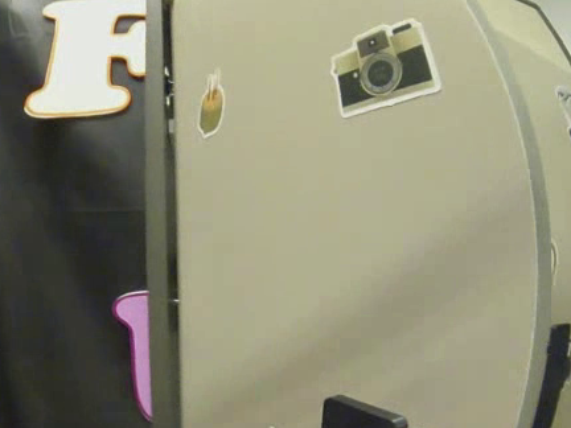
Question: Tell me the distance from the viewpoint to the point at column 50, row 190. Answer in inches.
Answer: Approximately 24.1 inches.

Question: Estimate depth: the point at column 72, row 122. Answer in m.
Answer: The depth is 0.618 meters.

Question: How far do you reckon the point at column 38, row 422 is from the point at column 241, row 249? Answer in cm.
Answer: Around 62.5 centimeters, point to point.

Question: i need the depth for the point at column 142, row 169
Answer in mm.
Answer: Somewhere near 638 millimeters.

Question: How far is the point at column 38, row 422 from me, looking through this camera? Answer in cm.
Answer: It's 54.5 centimeters away.

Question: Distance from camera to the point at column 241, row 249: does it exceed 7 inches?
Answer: yes

